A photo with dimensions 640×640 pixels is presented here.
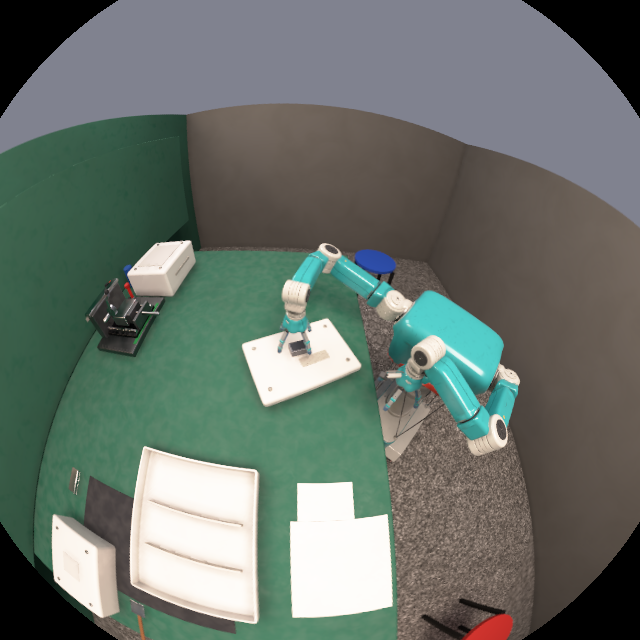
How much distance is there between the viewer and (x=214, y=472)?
516 millimetres

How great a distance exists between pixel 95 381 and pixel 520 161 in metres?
3.29

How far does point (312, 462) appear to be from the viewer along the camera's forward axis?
23.16 inches

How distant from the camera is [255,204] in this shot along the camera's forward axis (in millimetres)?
2449

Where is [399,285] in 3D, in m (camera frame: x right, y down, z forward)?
(0.940, -0.408, 2.566)

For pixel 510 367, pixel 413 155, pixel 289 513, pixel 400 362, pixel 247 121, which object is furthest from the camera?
pixel 413 155

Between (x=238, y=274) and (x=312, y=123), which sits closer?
(x=238, y=274)

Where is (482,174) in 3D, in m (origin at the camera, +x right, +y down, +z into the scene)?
(1.768, -1.583, 1.674)

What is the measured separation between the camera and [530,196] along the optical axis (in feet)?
3.72

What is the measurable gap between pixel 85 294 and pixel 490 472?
279.7 cm

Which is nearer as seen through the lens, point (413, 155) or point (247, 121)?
point (247, 121)

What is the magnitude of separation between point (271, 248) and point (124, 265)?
6.727 feet

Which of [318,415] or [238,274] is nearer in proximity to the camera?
[318,415]

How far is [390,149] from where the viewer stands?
1975 mm

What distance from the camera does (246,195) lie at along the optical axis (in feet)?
7.72

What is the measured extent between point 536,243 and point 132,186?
294.1 centimetres

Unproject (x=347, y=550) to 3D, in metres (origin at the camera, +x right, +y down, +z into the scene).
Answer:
(0.076, 0.634, 0.394)

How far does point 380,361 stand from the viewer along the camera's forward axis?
5.844 ft

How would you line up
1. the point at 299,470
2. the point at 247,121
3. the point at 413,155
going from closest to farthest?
1. the point at 299,470
2. the point at 247,121
3. the point at 413,155

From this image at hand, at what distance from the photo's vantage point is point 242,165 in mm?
2077

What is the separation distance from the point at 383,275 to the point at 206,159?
2575 mm

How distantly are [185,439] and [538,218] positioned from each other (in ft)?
8.45

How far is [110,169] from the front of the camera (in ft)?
2.16
